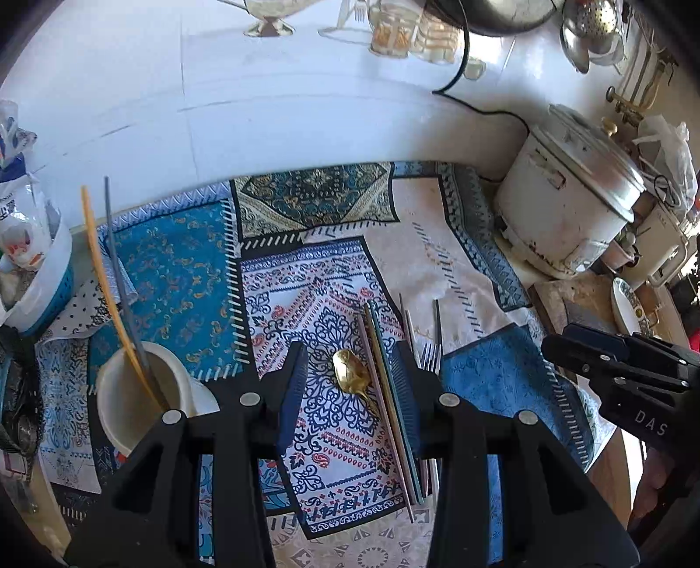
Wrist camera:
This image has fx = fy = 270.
The spot at pixel [189, 200] — depth? A rough figure will do. Tell me briefly.
Around 30 cm.
For this image, determine the depth of the patterned patchwork cloth at [188, 271]. A rough figure will do. Tell me briefly.
Somewhere near 30 cm.
I want the one farther from the camera, the white round cup or the spot at pixel [460, 260]. Answer in a sentence.
The spot at pixel [460, 260] is further away.
Let me check the distance from the small gold metal spoon at [352, 379] to the spot at pixel [212, 124]. A rough figure will do. Answer in a sentence.
The distance is about 33 cm.
